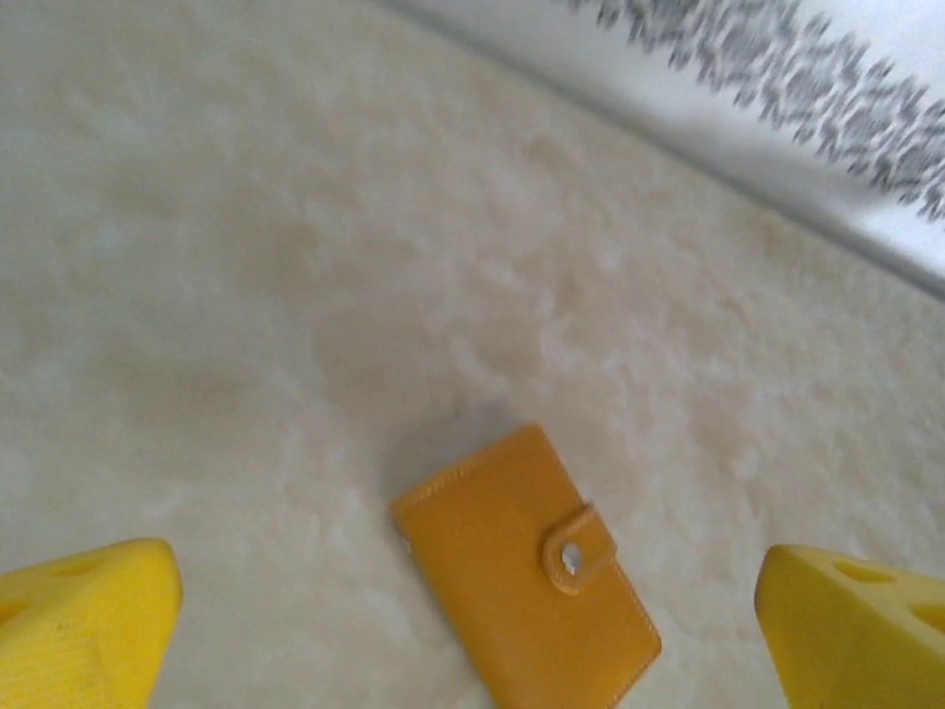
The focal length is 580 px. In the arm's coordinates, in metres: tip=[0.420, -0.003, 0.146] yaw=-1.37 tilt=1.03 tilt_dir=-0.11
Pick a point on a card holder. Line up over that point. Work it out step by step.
Card holder: pixel (521, 573)
Spot straight below the gripper: (293, 624)
Error right in the image ≈ 0.074 m
Error up in the image ≈ 0.019 m
Image right, in the arm's axes = (cos(yaw), sin(yaw)) = (cos(-1.37), sin(-1.37)) = (0.199, -0.980)
Image up, in the arm's axes = (-sin(yaw), cos(yaw)) = (0.980, 0.199)
Move = error right · image right + error up · image up = 0.074 · (0.199, -0.980) + 0.019 · (0.980, 0.199) = (0.033, -0.069) m
Goal = tip + move = (0.420, -0.003) + (0.033, -0.069) = (0.453, -0.072) m
Length of the move = √(0.033² + (-0.069)²) = 0.076 m
Lined up already (within 0.02 m)? 0.076 ≥ 0.02, so no
